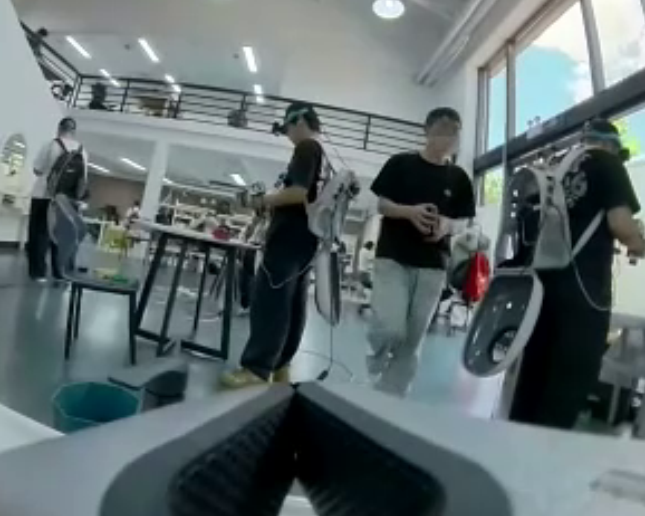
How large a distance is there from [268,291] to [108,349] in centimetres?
101.9

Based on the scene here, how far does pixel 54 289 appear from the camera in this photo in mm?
2476

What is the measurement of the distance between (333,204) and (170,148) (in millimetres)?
5678

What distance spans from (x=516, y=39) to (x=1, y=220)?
7.655 meters

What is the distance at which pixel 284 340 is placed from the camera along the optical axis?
1811 mm

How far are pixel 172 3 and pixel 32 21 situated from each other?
4012mm

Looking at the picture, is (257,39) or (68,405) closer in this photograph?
(68,405)

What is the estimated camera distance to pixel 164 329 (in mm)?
1730

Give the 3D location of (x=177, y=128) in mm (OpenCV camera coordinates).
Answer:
(-2843, -2523, 5887)

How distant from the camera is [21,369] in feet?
3.802

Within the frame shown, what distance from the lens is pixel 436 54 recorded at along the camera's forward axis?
17.918ft

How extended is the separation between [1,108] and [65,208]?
3.118m

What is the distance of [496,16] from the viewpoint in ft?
13.295

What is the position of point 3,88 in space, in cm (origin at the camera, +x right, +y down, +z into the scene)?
(-369.0, -187.9, 257.1)

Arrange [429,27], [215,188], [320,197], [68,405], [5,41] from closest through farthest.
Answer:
[68,405] < [320,197] < [5,41] < [429,27] < [215,188]

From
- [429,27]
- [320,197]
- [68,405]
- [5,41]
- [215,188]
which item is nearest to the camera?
[68,405]

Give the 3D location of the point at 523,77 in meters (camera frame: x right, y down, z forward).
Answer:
(2.984, -2.516, 4.121)

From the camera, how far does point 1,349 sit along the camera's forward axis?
1.227m

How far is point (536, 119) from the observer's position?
150.39 inches

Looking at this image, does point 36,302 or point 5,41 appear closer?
point 36,302

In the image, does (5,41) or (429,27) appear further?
(429,27)

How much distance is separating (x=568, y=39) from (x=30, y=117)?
694.7cm

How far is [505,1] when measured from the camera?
3.753 metres
